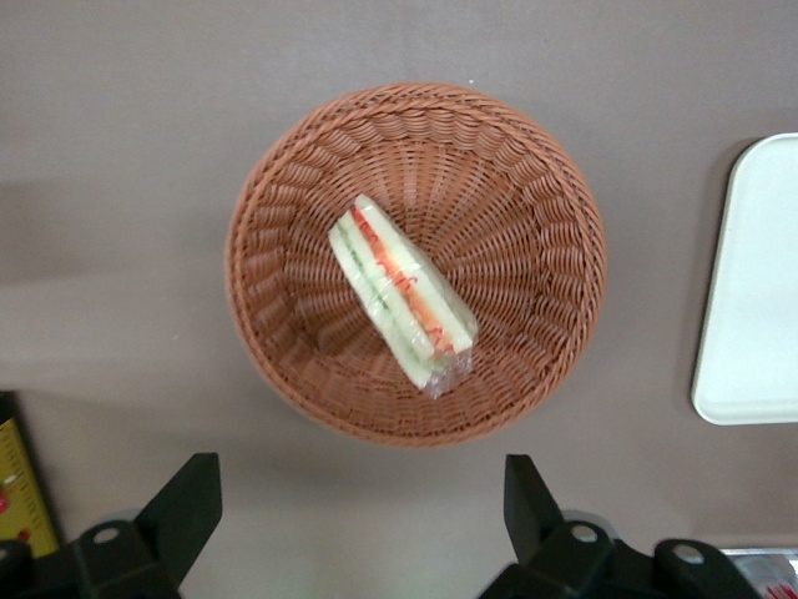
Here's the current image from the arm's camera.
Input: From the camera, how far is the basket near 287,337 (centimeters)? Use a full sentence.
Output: The z-distance from the camera to the basket near 287,337 is 41.9 centimeters.
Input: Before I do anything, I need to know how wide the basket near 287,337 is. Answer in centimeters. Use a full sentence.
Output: The width across the basket near 287,337 works out to 28.6 centimeters.
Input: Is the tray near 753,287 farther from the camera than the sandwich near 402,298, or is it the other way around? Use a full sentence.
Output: In this photo, of the tray near 753,287 and the sandwich near 402,298, the more distant one is the tray.
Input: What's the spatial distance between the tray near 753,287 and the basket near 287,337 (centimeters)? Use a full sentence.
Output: The Euclidean distance from the tray near 753,287 to the basket near 287,337 measures 41.4 centimeters.
